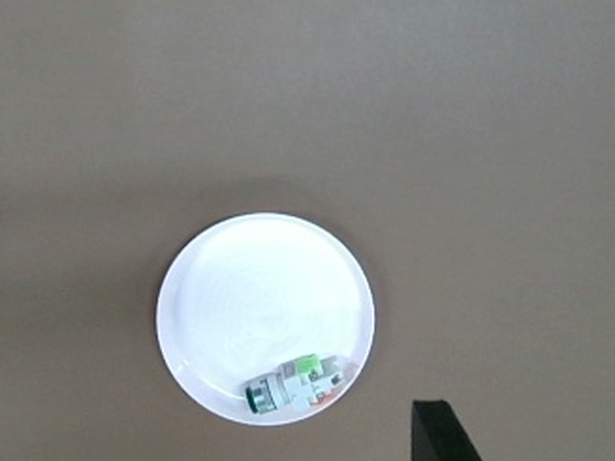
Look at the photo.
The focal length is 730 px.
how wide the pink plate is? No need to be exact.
For the pink plate, the width is 19 cm.

